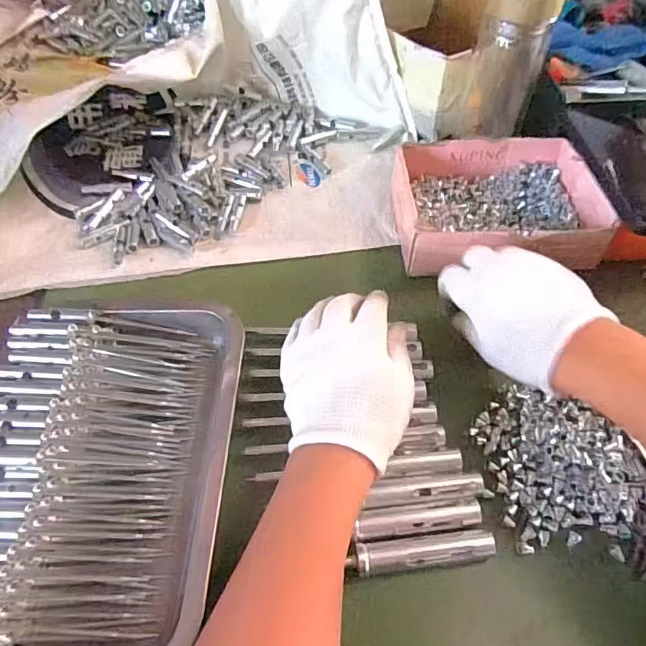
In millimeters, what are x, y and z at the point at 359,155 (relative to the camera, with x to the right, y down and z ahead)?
(41, -189, 554)

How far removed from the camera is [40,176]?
544 millimetres

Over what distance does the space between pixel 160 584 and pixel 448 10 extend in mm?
686

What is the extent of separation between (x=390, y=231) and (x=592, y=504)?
0.289 m

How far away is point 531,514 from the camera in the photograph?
1.080ft

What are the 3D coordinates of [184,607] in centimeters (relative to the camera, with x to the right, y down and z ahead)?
(-7.7, 15.9, 27.3)

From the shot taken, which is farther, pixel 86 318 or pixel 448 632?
pixel 86 318

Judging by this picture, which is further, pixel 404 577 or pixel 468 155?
pixel 468 155

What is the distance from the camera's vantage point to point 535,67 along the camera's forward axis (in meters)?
0.455

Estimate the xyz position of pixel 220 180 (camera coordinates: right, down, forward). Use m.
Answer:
(-0.109, -0.152, 0.523)

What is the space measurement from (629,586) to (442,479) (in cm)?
12.9

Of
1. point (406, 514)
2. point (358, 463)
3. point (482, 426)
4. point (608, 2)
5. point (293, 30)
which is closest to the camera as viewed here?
point (358, 463)

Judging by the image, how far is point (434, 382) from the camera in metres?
0.377

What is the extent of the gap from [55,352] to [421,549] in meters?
0.296

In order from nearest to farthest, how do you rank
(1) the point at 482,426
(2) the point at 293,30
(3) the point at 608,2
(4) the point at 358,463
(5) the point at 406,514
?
1. (4) the point at 358,463
2. (5) the point at 406,514
3. (1) the point at 482,426
4. (2) the point at 293,30
5. (3) the point at 608,2

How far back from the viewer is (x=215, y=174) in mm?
528

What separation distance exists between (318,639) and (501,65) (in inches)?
18.81

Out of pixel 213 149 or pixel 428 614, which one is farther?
pixel 213 149

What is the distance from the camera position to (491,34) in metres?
0.437

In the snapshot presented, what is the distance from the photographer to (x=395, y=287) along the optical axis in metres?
0.440

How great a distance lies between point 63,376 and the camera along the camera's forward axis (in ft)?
1.173

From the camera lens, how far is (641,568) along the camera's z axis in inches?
12.24

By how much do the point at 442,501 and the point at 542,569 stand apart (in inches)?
2.86
